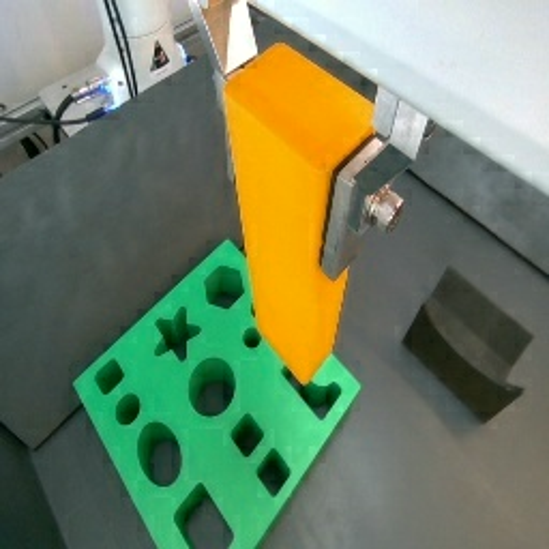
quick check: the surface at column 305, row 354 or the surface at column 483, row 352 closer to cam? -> The surface at column 305, row 354
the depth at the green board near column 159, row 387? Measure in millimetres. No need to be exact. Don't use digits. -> Three hundred seventy-four millimetres
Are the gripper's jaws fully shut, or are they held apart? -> The jaws are held apart, partly open around a block.
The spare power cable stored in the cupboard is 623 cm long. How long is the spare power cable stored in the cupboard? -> The spare power cable is 623 cm long.
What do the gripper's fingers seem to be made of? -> They seem to be made of metal.
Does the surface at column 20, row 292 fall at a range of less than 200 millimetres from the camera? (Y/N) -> N
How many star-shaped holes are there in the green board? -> There is one star-shaped hole.
